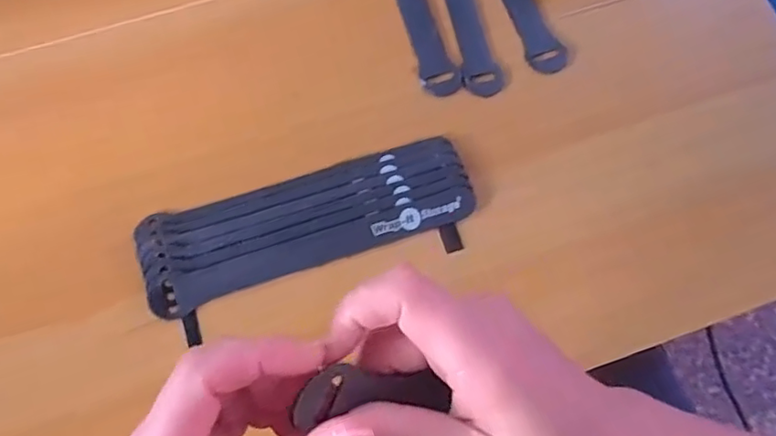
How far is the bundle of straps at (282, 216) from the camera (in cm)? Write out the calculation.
Endpoints: (141, 275), (462, 162)
True size ≈ 20.8 cm
Apparent size = sqrt((462 - 141)^2 + (275 - 162)^2) = 340 px
Focal length ≈ 580 px
Depth = focal length * true size / apparent size = 580 * 20.8 / 340 = 35.5 cm
